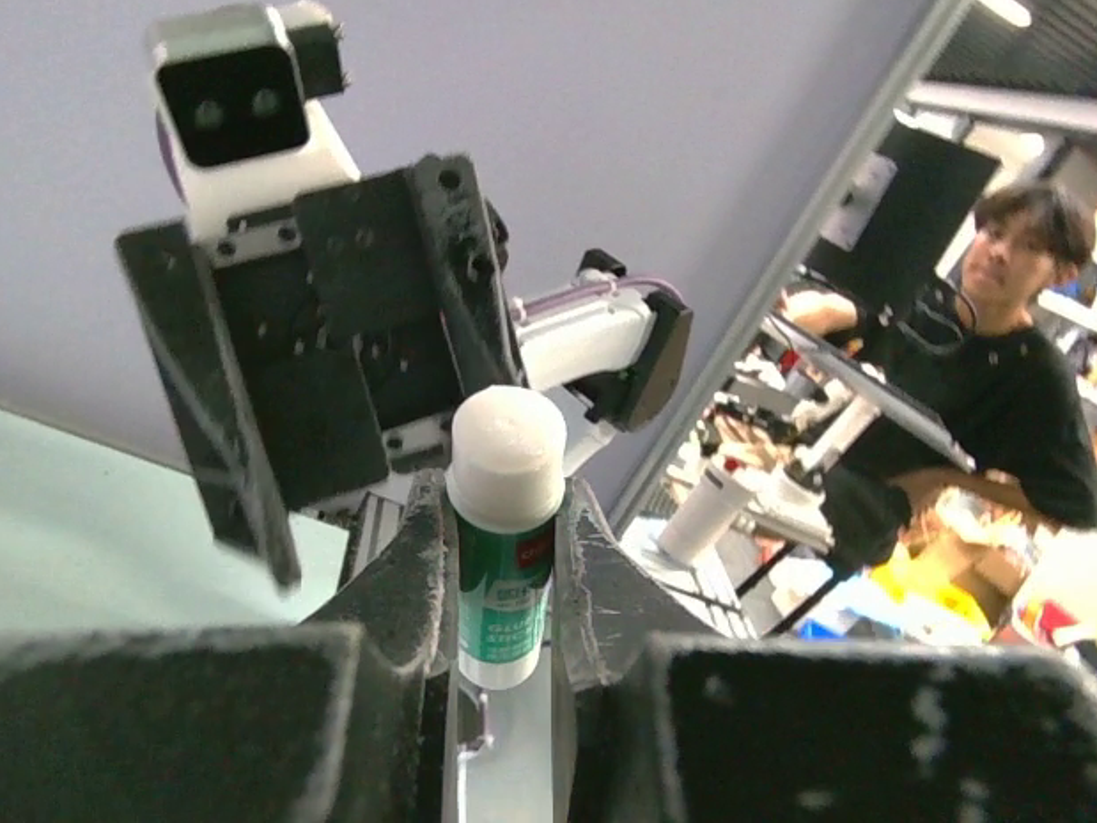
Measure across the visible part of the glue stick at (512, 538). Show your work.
Physical span ≈ 1.3 cm
Opposite edges: (459, 536), (553, 540)
Apparent span = √((553 − 459)² + (540 − 536)²) = 94 px
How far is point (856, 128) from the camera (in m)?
0.788
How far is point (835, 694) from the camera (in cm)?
3.2
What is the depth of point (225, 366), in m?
0.219
